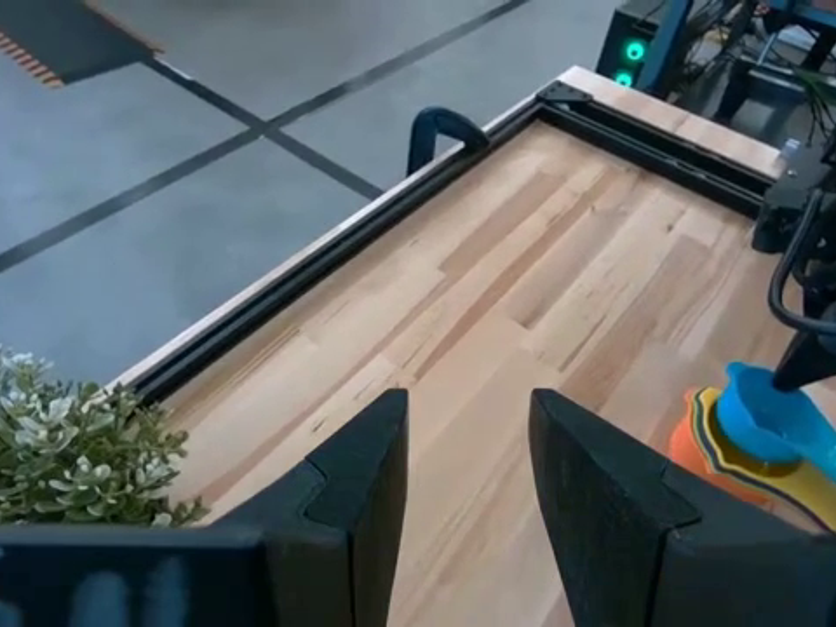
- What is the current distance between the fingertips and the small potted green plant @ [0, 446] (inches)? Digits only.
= 7.2
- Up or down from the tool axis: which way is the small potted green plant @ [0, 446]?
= down
